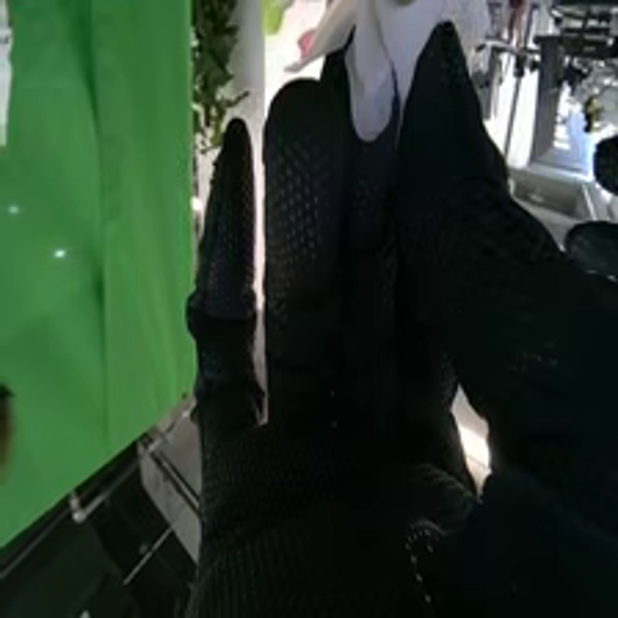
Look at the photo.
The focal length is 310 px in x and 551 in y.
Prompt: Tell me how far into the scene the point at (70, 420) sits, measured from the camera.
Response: About 1.19 m.

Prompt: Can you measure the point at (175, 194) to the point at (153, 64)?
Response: About 0.29 m.

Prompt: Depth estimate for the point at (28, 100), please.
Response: About 0.93 m.

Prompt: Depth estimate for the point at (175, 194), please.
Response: About 1.33 m.

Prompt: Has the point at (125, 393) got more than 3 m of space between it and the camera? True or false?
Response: False.

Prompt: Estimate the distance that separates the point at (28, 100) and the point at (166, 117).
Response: About 0.42 m.

